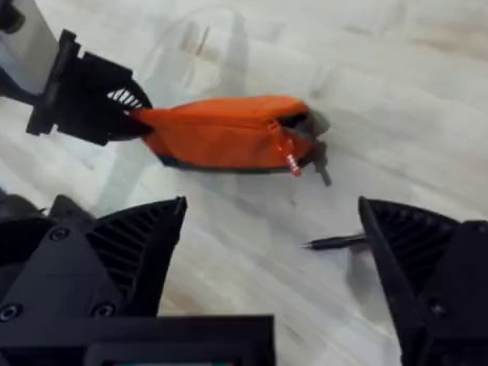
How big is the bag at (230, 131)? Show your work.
True span ≈ 18.2 cm
Edges: (154, 128), (315, 136)
Span in pixels = √((315 − 154)² + (136 − 128)²) = 161 px
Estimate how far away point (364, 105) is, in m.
0.419
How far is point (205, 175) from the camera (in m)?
0.504
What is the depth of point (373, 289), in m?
0.383
